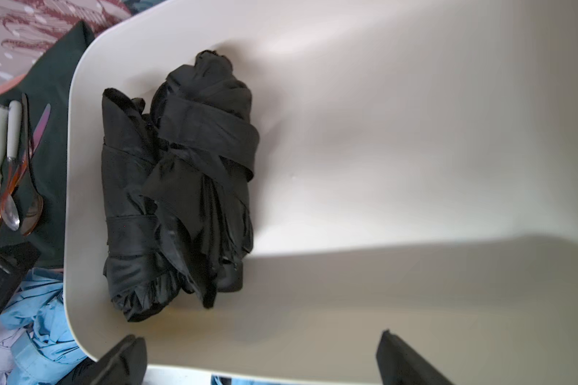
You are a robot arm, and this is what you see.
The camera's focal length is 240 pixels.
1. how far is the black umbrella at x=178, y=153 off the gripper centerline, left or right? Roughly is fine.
0.06 m to the left.
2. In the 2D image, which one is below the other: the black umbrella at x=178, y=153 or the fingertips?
The fingertips.
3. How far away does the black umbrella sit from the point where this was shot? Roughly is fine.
~0.18 m.
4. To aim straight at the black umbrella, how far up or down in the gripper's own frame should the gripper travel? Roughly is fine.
0.04 m up.
